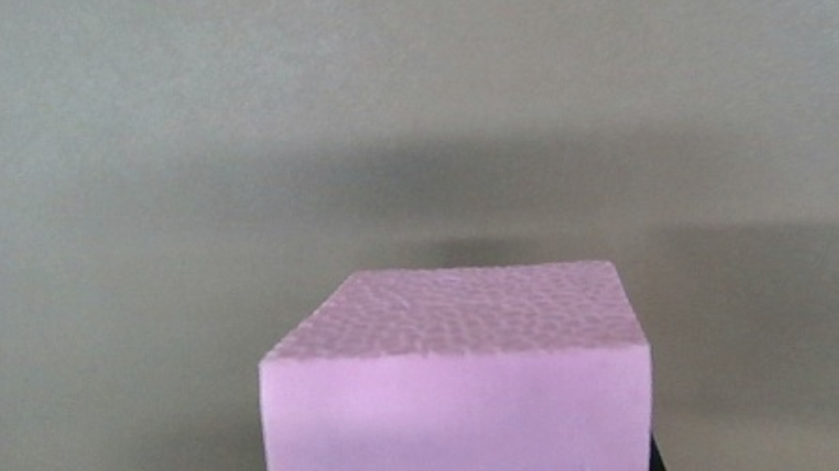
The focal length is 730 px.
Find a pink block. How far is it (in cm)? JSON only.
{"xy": [457, 415], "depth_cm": 11.5}
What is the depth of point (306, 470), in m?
0.114
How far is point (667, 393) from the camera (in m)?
0.250
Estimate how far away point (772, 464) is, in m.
0.245
